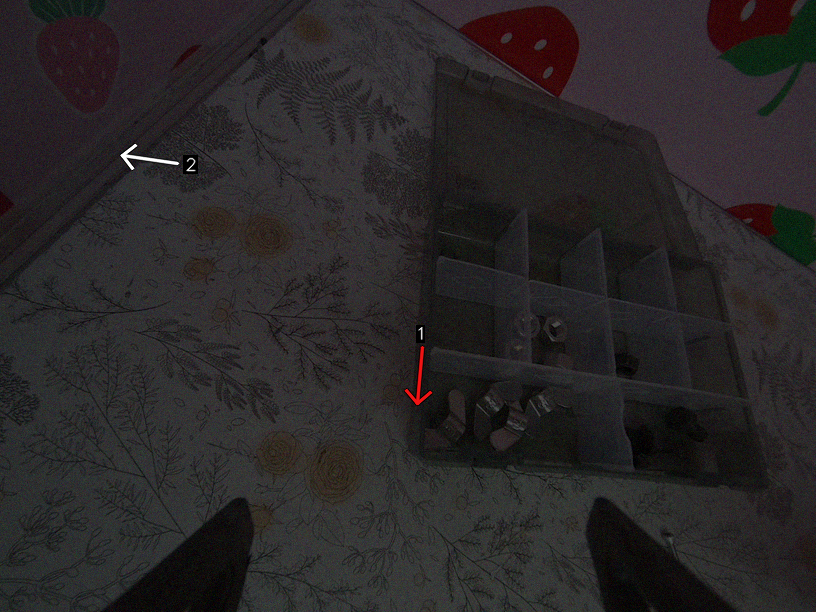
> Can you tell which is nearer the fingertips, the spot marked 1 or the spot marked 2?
closer: the spot marked 1
